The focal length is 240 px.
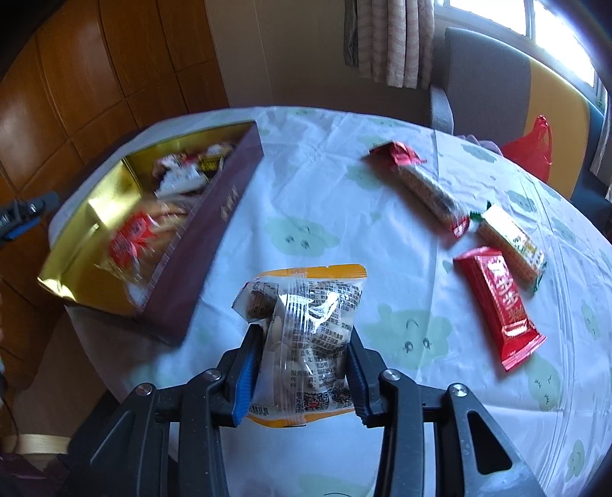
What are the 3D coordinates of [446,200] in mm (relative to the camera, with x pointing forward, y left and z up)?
(195, -145, 66)

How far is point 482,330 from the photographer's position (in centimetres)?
14.1

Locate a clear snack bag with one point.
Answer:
(306,306)

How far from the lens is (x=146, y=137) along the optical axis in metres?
0.520

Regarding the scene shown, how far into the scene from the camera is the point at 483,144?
1.428ft

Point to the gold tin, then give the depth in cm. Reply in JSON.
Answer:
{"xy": [214, 226], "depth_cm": 19.0}

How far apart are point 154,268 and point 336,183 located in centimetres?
20.6

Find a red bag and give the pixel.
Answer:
(532, 149)

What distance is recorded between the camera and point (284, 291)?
4.00 inches

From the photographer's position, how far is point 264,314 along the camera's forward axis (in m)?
0.111

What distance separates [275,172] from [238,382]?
0.255 meters

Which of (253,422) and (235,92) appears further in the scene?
(235,92)

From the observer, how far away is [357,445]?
0.109 m

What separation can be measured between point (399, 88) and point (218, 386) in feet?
4.540

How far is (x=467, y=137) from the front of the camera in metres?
0.472

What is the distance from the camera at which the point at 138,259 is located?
156 mm

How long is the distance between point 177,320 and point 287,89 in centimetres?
157.7

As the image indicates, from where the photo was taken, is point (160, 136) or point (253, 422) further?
point (160, 136)

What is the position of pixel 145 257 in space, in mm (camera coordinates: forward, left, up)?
(161, 126, 7)

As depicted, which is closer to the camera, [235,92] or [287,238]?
[287,238]
